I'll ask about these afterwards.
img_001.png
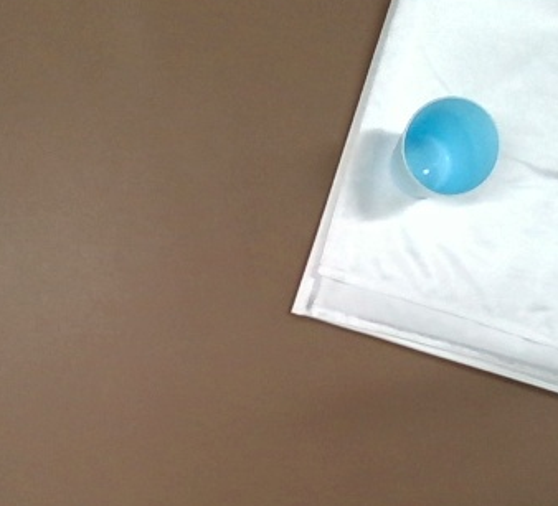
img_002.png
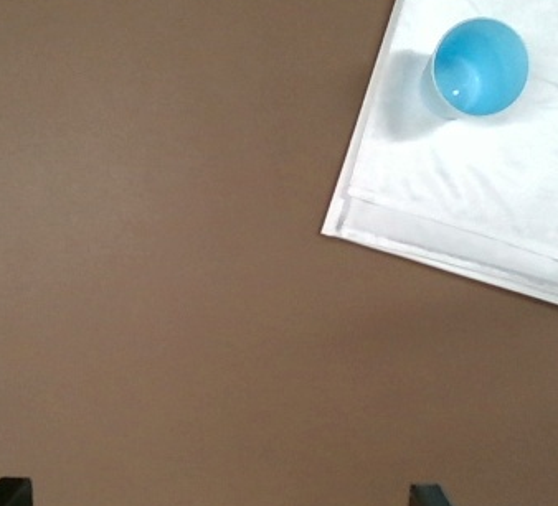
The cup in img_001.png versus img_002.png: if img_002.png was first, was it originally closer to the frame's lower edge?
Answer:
No
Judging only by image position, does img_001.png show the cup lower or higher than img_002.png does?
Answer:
Lower
